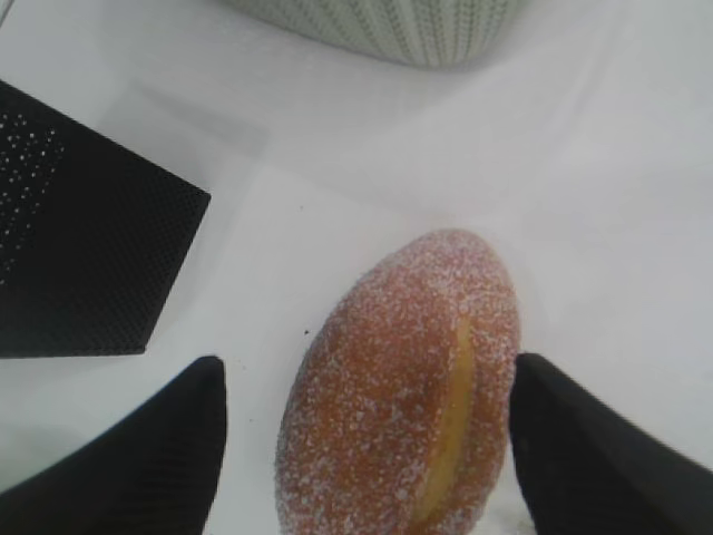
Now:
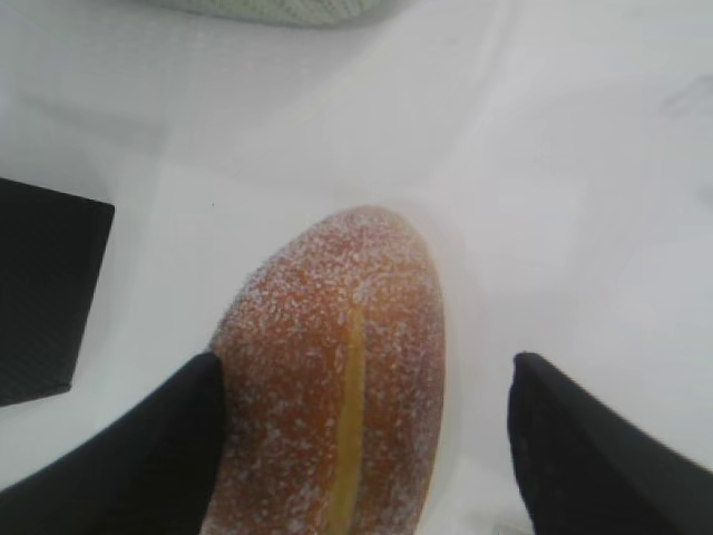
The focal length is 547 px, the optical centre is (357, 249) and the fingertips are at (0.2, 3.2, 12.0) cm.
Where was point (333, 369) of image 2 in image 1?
[447, 367]
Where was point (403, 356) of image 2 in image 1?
[506, 364]
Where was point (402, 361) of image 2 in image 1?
[506, 368]
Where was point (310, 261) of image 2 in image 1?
[425, 271]
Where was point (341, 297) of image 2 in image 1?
[452, 306]
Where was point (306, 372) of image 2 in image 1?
[428, 366]
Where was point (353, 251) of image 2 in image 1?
[456, 268]
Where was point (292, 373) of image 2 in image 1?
[416, 366]
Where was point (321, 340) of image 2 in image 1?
[439, 341]
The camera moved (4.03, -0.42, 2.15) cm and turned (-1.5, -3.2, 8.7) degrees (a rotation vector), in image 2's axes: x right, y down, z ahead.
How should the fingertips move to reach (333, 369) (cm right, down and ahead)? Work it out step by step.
In image 1: (447, 367)
Lens distortion: small
Corrected for the turn = (447, 367) rotated by (1.5, 3.2, -8.7) degrees = (494, 336)
Parallax in x = 494 − 333 = 161 px
Pixels from centre = 494 − 357 = 137 px
Depth = (focal length × move right − pixels from centre × move ahead) / parallax = (547 × 4.03 − 137 × 2.15) / 161 = (2204.41 − 294.55) / 161 = 1909.86 / 161 = 11.9 cm
Right of the camera = (x − centre x) × depth / focal length = (333 − 357) × 11.9 / 547 = -0.5 cm
Down from the camera = (y − centre y) × depth / focal length = (369 − 249) × 11.9 / 547 = 2.6 cm
Offset = (right, down, depth) − fingertips = (-0.5, 2.6, 11.9) − (0.2, 3.2, 12.0) = (-0.7, -0.6, -0.1) cm
Between the fingers? yes
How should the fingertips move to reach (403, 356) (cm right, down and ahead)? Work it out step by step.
In image 1: (506, 364)
Lens distortion: small
Corrected for the turn = (506, 364) rotated by (1.5, 3.2, -8.7) degrees = (553, 325)
Parallax in x = 553 − 403 = 150 px
Pixels from centre = 553 − 357 = 196 px
Depth = (focal length × move right − pixels from centre × move ahead) / parallax = (547 × 4.03 − 196 × 2.15) / 150 = (2204.41 − 421.4) / 150 = 1783.01 / 150 = 11.9 cm
Right of the camera = (x − centre x) × depth / focal length = (403 − 357) × 11.9 / 547 = 1.0 cm
Down from the camera = (y − centre y) × depth / focal length = (356 − 249) × 11.9 / 547 = 2.3 cm
Offset = (right, down, depth) − fingertips = (1.0, 2.3, 11.9) − (0.2, 3.2, 12.0) = (0.8, -0.9, -0.1) cm
Between the fingers? yes
